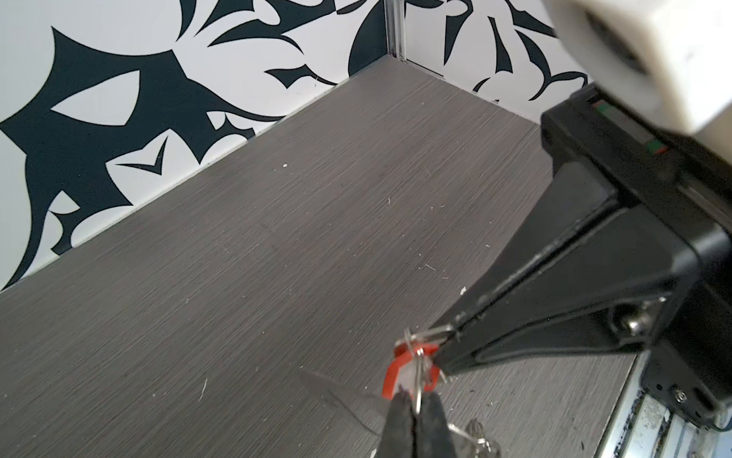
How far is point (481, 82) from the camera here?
78.1 cm

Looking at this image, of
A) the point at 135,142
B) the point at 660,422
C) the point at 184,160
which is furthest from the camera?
the point at 184,160

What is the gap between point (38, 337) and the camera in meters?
0.536

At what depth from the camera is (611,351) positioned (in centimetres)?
12.2

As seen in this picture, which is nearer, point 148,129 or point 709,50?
point 709,50

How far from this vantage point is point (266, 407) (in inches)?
17.07

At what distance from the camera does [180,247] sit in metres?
0.592

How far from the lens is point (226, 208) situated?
631 millimetres

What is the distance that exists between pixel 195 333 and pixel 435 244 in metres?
0.343

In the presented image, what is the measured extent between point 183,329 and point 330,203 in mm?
261

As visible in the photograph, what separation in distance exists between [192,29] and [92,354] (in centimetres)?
46.2

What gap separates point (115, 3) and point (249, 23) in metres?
0.194

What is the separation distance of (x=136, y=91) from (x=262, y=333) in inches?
16.05

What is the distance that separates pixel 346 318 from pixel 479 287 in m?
0.383

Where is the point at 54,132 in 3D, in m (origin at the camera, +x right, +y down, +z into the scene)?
(-0.432, -0.128, 0.559)

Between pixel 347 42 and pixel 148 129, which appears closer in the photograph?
pixel 148 129

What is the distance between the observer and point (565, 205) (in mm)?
105

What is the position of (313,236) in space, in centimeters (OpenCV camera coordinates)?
(-7.7, 0.9, 57.0)

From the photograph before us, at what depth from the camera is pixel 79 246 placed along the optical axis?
2.048ft

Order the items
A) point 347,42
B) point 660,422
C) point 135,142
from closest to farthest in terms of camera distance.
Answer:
point 660,422 → point 135,142 → point 347,42

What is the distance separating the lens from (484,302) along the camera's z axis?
114 mm

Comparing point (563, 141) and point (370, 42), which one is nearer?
point (563, 141)

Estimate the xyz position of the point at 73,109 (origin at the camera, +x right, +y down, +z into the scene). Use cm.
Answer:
(-40.9, -16.0, 55.9)
